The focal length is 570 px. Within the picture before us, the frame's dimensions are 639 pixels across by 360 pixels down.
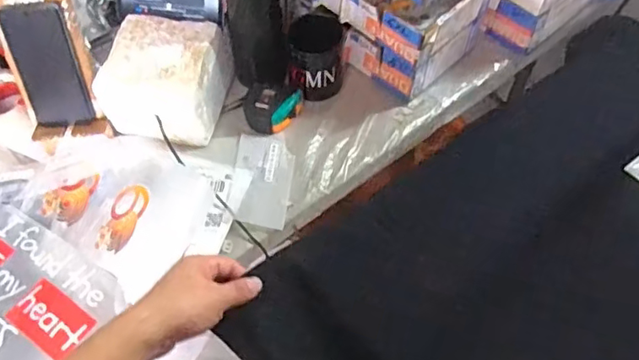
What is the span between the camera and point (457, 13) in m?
0.771

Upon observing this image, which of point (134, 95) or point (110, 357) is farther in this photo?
point (134, 95)

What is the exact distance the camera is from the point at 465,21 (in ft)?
2.657

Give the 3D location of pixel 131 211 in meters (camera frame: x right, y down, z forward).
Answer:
(-0.245, 0.041, 0.728)

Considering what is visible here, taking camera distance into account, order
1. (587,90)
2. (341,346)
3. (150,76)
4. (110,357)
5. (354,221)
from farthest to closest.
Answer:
(150,76)
(587,90)
(354,221)
(341,346)
(110,357)

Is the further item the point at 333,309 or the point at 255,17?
the point at 255,17

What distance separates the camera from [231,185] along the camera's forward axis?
2.585 feet

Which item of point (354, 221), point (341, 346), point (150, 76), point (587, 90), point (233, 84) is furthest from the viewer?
point (233, 84)

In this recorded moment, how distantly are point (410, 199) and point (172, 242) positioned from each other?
0.313 m

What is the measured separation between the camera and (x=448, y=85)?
0.886 metres

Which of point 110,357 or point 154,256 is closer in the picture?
point 110,357

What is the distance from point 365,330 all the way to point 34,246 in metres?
0.476

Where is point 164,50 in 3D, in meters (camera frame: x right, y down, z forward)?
(-0.214, -0.177, 0.774)

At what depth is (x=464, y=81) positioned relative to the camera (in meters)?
0.887

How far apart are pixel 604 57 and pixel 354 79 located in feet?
1.122

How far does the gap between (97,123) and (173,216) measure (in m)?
0.205

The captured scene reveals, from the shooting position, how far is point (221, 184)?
79.1 centimetres

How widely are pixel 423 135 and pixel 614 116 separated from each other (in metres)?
0.261

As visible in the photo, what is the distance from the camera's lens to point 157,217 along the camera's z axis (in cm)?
71.6

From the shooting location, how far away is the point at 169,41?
2.560 ft

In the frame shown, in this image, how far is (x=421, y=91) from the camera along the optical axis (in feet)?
2.883

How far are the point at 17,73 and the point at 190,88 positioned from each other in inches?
9.70

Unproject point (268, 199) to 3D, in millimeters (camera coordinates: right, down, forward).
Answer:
(-71, 27, 776)
